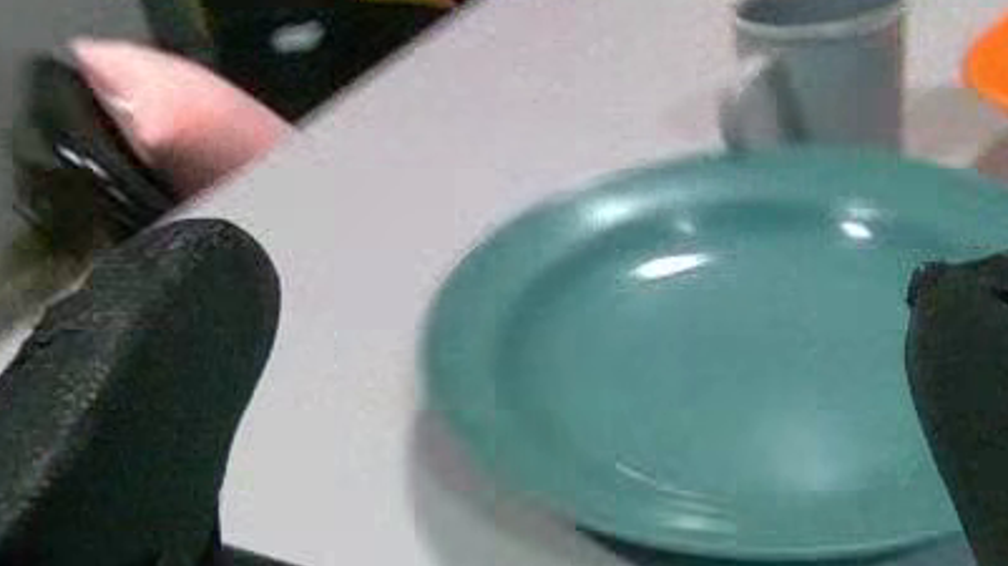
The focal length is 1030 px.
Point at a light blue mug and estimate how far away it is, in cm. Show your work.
Pixel: (815, 44)
Edge pixels: (742, 65), (903, 65)
Apparent size = 903 - 742 = 161 px
Actual size ~ 6.9 cm
Distance from the camera = focal length * actual size / apparent size = 1030 * 6.9 / 161 = 44.1 cm
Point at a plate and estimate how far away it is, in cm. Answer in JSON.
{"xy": [664, 353], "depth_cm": 35.5}
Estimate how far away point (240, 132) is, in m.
0.915
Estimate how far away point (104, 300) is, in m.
0.076
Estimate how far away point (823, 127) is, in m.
0.438
